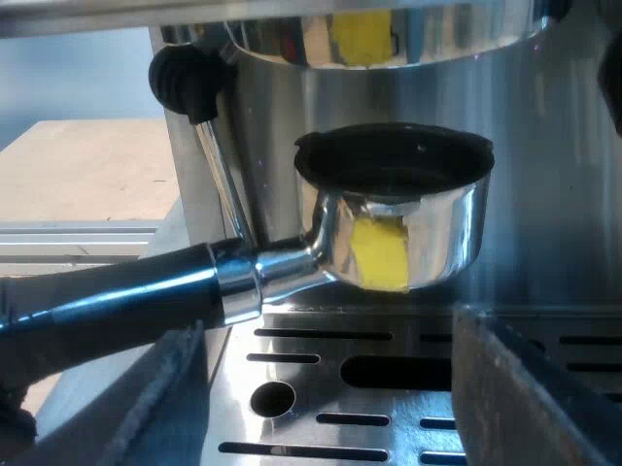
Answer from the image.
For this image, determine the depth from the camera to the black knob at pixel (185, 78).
22.9 centimetres
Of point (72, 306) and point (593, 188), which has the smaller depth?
Point (72, 306)
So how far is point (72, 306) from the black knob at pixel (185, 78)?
10.7 centimetres
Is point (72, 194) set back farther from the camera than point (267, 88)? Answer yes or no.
Yes
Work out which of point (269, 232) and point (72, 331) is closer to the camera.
Point (72, 331)
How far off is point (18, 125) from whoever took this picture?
71.4 centimetres
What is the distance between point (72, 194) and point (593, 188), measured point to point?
44.0 centimetres
